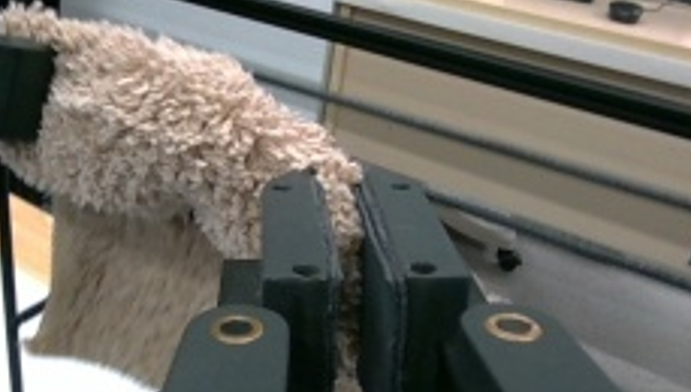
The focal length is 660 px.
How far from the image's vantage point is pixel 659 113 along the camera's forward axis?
916 mm

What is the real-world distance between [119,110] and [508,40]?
1.205 m

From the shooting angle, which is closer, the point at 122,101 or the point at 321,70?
the point at 122,101

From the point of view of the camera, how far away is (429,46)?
103.6cm

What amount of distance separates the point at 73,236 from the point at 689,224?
1.333m

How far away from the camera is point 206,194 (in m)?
0.148

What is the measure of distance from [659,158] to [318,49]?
728mm

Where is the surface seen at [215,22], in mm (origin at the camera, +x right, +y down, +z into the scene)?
(-319, -426, 1576)

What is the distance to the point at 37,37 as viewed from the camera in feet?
0.492

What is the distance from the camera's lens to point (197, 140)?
0.146 m

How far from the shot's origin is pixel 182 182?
0.489ft

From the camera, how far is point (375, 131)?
5.046 ft

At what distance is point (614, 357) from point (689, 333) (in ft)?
0.890

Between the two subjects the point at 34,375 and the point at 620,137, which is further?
the point at 620,137

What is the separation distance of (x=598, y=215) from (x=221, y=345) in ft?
4.604

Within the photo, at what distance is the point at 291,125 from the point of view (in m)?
0.151

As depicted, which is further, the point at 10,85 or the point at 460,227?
the point at 460,227

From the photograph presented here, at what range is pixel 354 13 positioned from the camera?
1420 millimetres

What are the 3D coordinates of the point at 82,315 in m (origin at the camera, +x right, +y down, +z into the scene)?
(-0.074, 0.034, 0.179)

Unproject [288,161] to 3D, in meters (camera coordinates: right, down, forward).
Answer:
(-0.013, -0.007, 0.140)

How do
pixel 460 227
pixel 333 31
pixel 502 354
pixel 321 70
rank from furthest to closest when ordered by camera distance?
pixel 460 227 > pixel 321 70 > pixel 333 31 > pixel 502 354

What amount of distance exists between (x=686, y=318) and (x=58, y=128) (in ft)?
6.288

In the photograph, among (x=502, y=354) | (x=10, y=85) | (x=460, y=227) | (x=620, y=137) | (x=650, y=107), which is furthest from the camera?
(x=460, y=227)
